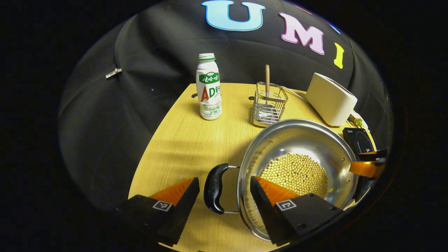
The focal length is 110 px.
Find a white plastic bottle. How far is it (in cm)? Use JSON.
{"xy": [208, 87], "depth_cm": 23.0}
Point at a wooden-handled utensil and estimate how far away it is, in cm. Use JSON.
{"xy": [267, 78], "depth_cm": 28.3}
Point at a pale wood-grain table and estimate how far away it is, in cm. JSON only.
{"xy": [182, 140], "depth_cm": 24.8}
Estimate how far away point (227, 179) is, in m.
0.188
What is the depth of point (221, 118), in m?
0.319
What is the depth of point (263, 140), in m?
0.173
